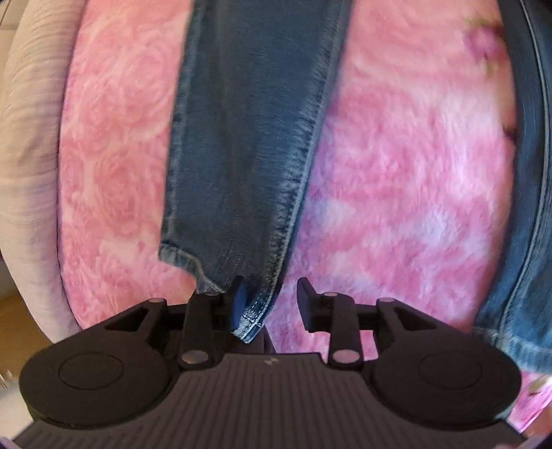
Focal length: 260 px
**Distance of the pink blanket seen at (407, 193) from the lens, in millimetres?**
142 mm

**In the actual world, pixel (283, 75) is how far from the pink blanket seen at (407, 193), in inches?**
4.4 in

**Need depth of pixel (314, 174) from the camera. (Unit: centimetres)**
16.6 cm

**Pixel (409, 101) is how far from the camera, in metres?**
0.128 m

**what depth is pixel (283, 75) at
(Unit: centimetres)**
15.2 cm

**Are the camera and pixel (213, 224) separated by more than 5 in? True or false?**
true

